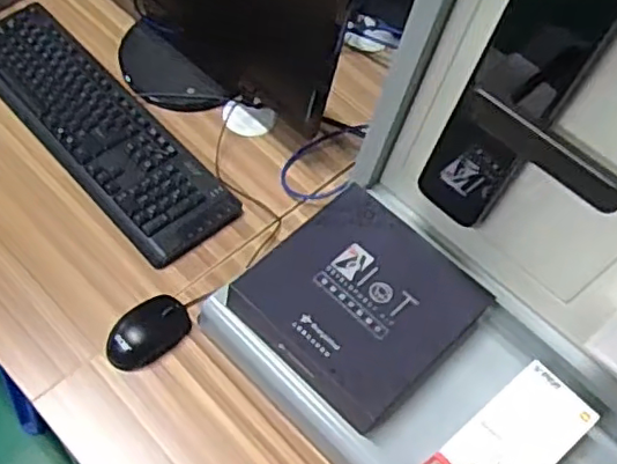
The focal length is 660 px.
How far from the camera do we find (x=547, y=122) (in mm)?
618

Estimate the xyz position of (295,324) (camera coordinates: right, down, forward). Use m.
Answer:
(-0.015, 0.097, 0.680)

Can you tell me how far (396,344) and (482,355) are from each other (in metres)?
0.12

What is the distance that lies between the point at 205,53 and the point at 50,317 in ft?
1.51

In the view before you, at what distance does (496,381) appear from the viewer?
71.7cm

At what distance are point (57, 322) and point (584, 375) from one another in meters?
0.59

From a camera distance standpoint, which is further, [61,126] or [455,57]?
[61,126]

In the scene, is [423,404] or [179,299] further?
[179,299]

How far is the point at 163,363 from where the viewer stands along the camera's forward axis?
2.466ft

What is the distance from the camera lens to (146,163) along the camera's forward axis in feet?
2.93

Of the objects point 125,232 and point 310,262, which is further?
point 125,232

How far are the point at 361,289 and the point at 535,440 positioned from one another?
223 mm

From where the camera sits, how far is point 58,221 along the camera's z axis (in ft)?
2.74

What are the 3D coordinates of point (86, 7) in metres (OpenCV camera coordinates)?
(-0.350, -0.341, 1.066)

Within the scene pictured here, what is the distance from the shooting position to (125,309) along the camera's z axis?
768 mm

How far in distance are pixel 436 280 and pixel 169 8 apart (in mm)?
593

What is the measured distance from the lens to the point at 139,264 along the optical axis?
0.81m

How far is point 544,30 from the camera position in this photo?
578 millimetres

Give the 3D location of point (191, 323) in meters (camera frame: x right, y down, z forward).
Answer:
(-0.141, 0.110, 0.778)

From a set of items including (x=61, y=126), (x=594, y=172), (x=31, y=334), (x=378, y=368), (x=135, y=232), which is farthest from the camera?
(x=61, y=126)

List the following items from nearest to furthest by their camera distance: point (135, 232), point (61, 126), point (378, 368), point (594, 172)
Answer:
point (594, 172), point (378, 368), point (135, 232), point (61, 126)

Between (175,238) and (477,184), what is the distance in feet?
1.18

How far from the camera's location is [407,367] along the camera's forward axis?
0.67 meters
